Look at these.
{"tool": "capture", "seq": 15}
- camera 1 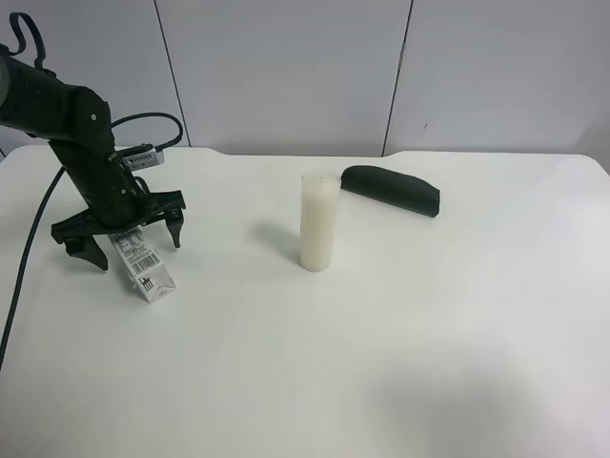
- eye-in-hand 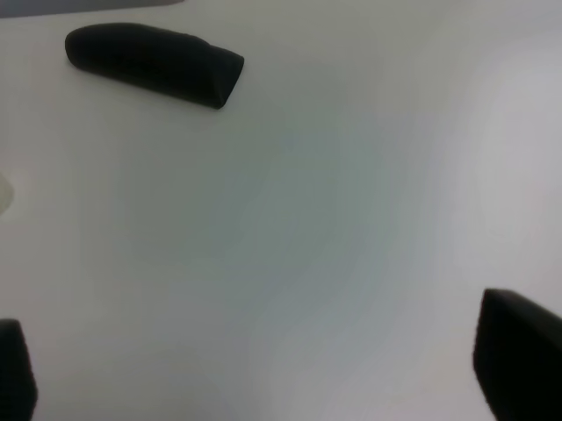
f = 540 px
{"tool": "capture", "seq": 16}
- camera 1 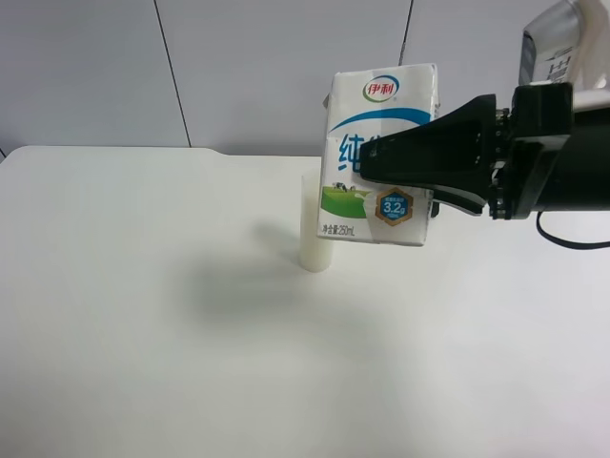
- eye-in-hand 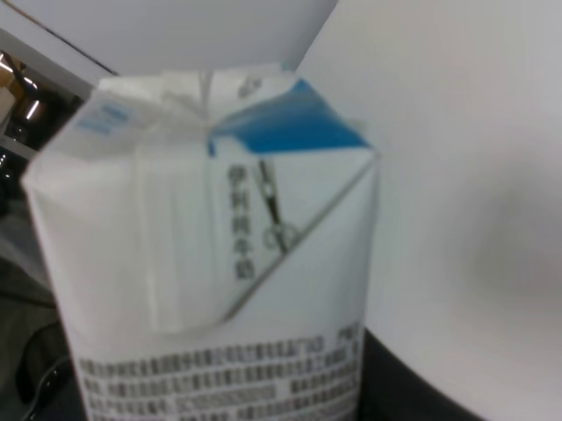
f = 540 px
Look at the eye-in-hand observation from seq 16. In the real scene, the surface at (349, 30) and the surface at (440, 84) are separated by two hundred eight millimetres, point to point.
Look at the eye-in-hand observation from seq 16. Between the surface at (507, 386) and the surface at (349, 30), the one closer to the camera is the surface at (507, 386).
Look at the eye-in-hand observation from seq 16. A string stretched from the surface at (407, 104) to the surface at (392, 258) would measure one hundred sixty-nine millimetres.
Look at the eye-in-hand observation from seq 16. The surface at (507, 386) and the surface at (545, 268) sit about eighty-five millimetres from each other.
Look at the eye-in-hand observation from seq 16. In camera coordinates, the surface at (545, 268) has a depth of three hundred seventy-eight millimetres.
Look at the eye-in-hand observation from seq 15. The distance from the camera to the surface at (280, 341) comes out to three hundred ninety-two millimetres.
